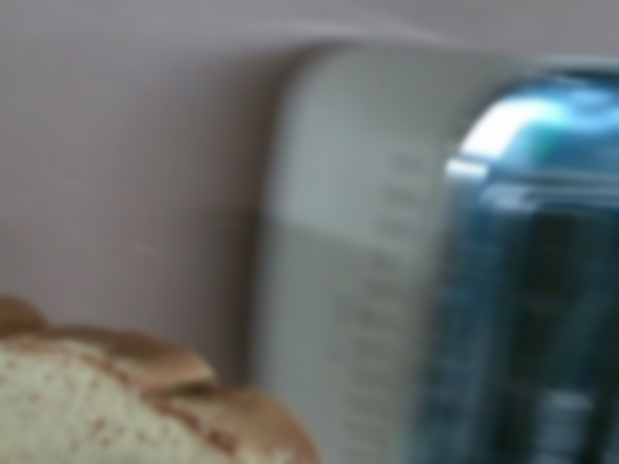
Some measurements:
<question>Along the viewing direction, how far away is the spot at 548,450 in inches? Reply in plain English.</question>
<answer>Close to 13 inches.</answer>
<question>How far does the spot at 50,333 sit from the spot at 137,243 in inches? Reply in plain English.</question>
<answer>Roughly 9 inches.</answer>
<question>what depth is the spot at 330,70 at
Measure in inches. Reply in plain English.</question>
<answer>I'd say 16 inches.</answer>
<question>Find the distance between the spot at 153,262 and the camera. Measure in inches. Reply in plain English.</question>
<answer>17 inches from the camera.</answer>
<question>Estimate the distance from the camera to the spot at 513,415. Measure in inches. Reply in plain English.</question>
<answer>Its depth is about 13 inches.</answer>
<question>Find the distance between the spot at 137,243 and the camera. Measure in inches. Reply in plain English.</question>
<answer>16 inches from the camera.</answer>
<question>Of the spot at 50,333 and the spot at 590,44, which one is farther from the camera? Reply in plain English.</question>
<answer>The spot at 590,44 is the farther one.</answer>
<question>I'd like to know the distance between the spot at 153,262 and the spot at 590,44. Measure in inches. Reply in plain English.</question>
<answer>12 inches</answer>
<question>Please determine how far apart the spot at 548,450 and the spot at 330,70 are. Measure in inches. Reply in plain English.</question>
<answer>It comes to 8 inches.</answer>
